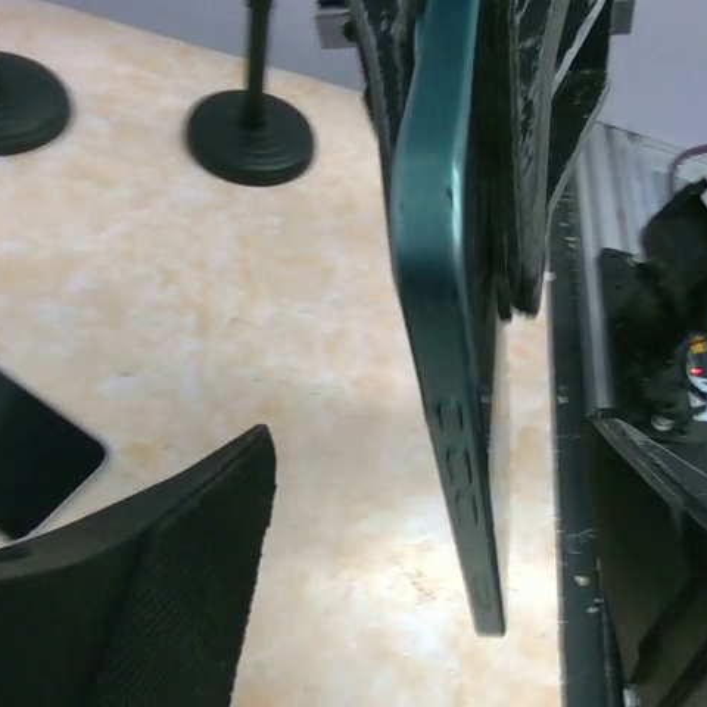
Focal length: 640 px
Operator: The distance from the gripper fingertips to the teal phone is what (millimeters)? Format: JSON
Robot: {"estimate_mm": 87}
